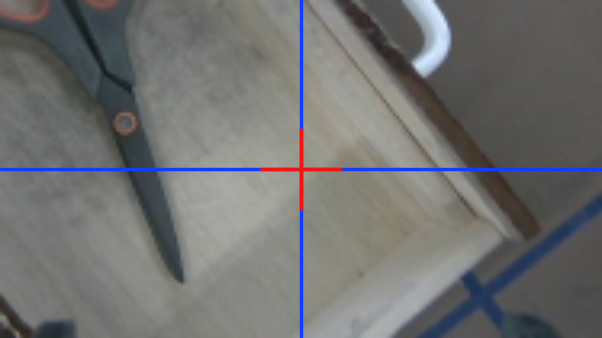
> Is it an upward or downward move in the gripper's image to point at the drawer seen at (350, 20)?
Up
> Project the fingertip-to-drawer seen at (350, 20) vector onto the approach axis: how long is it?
About 12.5 centimetres
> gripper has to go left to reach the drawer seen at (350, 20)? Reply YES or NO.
NO
